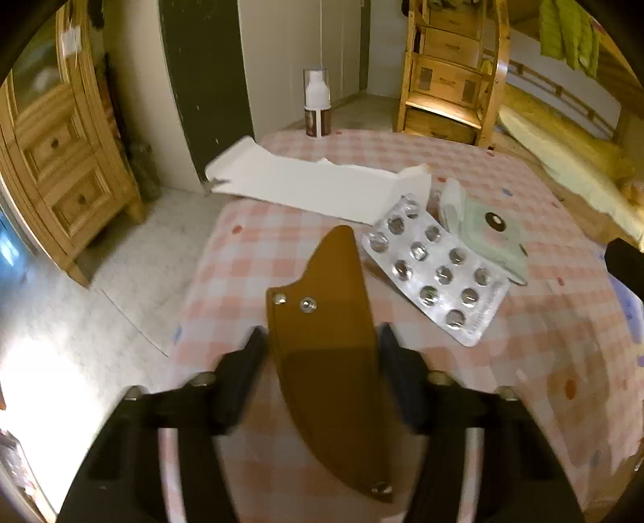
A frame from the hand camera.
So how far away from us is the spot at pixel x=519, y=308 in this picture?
13 cm
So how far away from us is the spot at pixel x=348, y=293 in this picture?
12 cm
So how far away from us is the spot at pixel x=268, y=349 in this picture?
12 cm
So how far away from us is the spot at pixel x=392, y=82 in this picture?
191 cm
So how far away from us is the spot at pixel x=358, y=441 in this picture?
9 cm
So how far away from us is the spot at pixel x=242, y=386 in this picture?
8 cm
